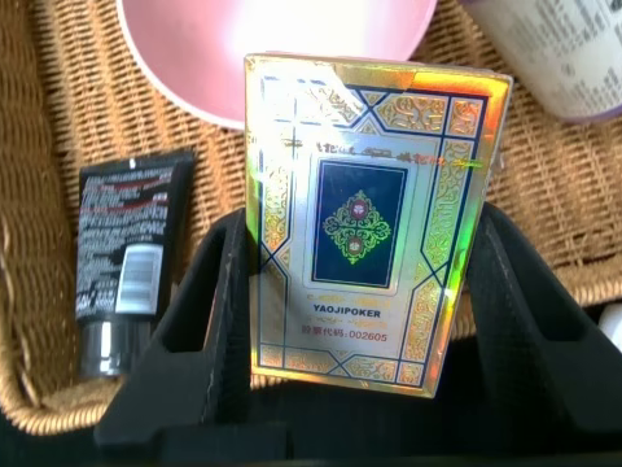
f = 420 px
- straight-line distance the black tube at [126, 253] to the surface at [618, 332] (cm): 25.6
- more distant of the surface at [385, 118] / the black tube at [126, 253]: black tube at [126, 253]
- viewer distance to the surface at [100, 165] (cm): 26.2
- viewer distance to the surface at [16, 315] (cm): 20.9
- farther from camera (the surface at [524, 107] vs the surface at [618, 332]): surface at [524, 107]
